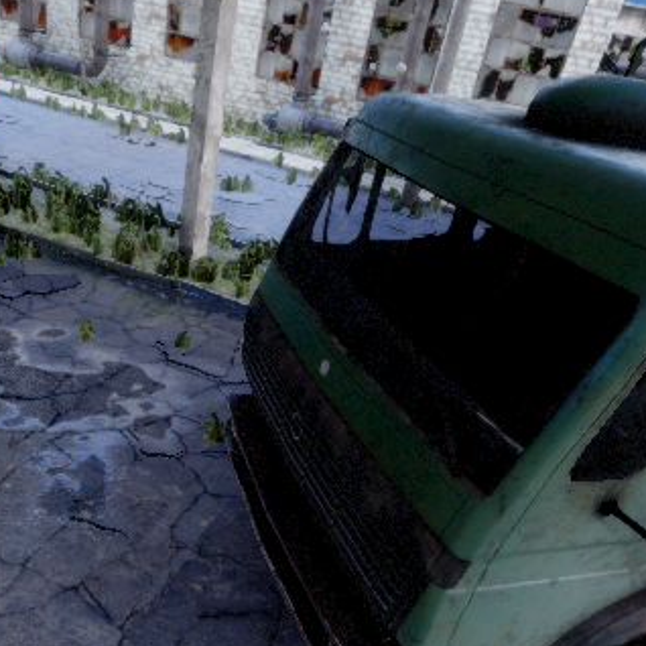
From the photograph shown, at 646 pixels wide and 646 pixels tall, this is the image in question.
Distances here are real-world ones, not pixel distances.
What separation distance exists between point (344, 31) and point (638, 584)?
27867mm

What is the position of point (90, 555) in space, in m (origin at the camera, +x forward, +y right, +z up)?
(4.96, -1.92, -1.92)

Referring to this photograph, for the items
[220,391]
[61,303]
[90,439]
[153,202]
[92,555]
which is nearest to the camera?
[92,555]

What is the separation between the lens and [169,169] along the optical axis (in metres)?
18.7

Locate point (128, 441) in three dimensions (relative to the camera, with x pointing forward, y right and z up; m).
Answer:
(6.54, -2.04, -1.26)

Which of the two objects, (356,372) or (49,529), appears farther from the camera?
(49,529)

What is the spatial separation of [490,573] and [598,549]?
55cm

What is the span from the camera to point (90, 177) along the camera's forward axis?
53.0 ft

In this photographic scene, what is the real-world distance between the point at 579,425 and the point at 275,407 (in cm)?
215

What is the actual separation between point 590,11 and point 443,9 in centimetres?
2003

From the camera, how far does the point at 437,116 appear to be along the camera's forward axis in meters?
3.87

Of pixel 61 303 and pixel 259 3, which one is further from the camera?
pixel 259 3

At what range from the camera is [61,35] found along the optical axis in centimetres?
3173

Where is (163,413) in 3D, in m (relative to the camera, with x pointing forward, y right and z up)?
(7.18, -1.83, -1.05)

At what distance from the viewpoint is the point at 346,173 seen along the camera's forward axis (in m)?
5.26

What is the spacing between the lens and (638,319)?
2384 mm

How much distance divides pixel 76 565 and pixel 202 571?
3.33ft

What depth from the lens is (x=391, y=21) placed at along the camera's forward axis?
66.2 m

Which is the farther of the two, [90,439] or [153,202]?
[153,202]

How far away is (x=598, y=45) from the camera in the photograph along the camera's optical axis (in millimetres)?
25706

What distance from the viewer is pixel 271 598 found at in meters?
4.88

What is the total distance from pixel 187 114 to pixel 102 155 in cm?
888

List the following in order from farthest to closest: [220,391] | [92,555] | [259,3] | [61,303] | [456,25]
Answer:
[259,3] → [456,25] → [61,303] → [220,391] → [92,555]
